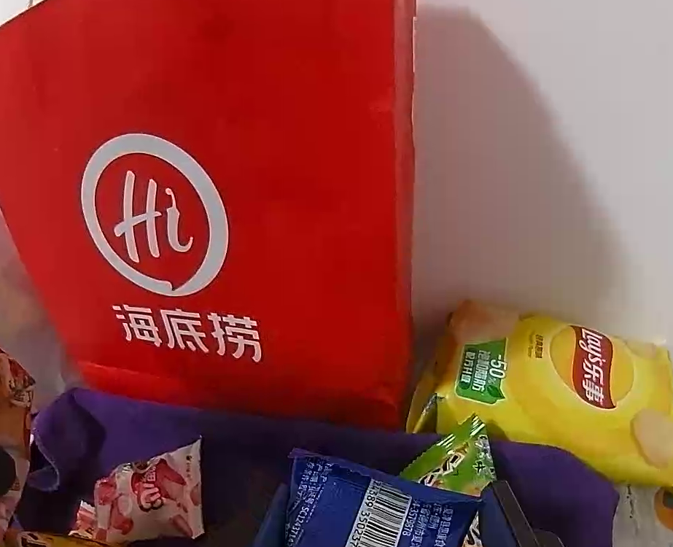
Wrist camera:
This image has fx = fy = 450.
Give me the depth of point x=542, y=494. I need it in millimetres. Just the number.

188

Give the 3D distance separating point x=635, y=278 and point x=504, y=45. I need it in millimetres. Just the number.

180

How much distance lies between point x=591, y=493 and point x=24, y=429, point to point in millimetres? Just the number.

264

